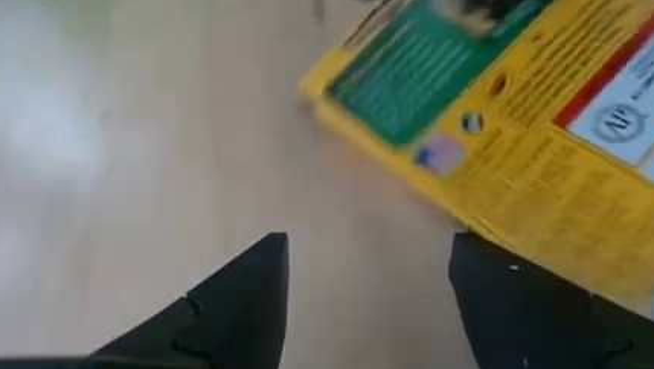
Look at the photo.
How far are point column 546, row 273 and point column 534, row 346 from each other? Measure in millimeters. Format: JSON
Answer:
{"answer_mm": 15}
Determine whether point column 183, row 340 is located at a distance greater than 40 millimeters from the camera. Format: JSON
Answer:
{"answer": true}
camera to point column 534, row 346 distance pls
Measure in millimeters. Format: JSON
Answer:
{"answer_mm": 74}
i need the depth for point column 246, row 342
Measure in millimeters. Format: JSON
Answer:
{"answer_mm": 69}
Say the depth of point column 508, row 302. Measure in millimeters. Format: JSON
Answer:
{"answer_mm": 82}
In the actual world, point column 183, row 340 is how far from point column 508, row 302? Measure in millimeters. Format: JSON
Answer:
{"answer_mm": 52}
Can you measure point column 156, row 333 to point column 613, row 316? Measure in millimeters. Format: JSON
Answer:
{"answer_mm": 62}
